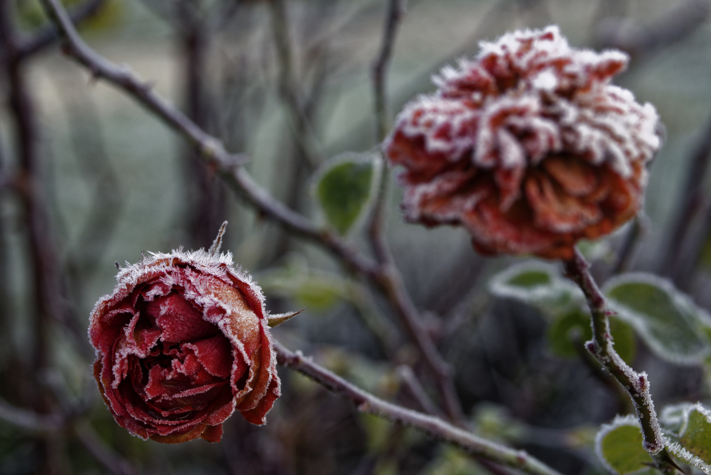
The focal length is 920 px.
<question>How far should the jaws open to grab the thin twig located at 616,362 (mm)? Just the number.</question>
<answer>5</answer>
